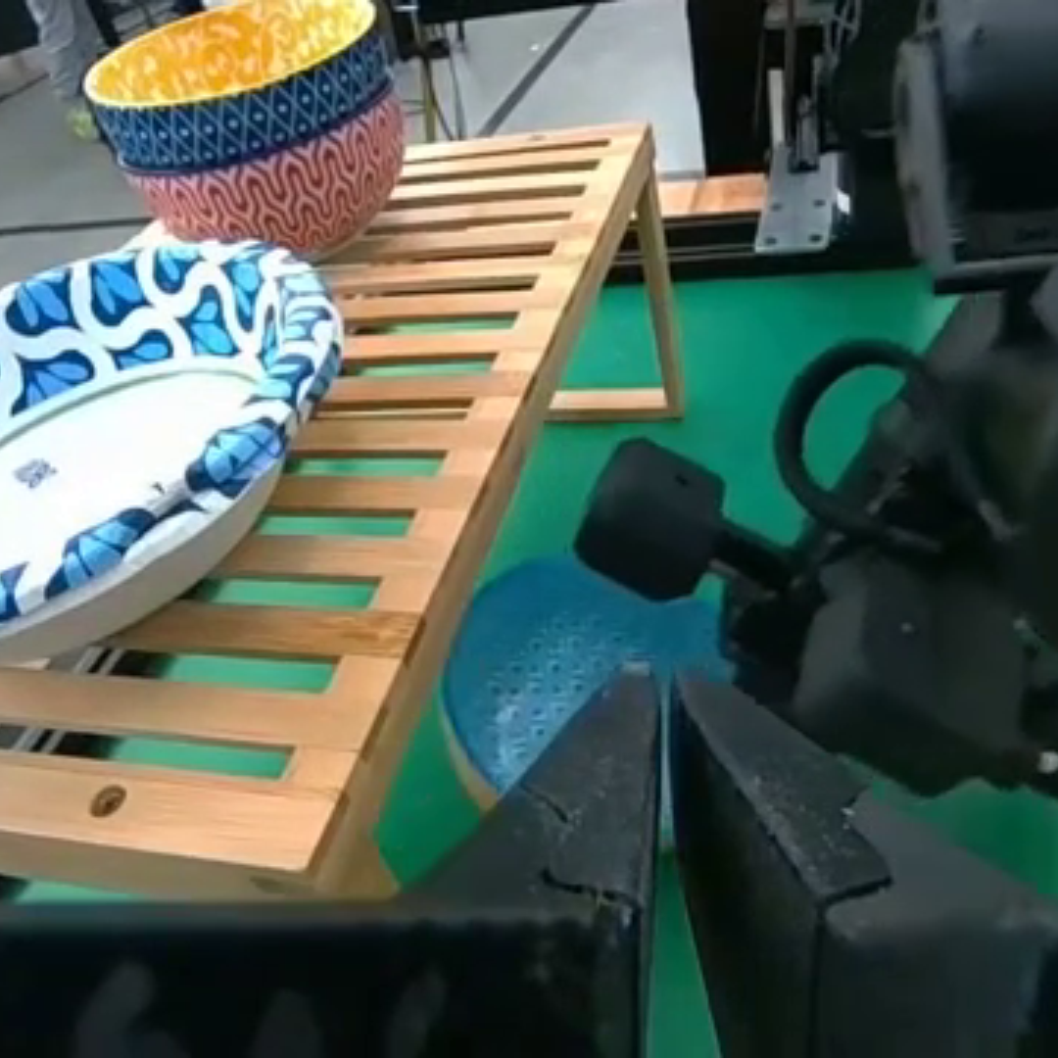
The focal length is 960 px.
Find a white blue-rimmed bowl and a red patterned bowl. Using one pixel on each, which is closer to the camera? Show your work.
White blue-rimmed bowl: pixel (1, 489), depth ≈ 30.3 cm
Red patterned bowl: pixel (295, 201), depth ≈ 37.1 cm
Depths: 30.3 < 37.1
Closer to the camera: white blue-rimmed bowl
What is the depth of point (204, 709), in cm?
23.3
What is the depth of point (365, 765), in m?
0.216
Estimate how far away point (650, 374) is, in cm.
62.6
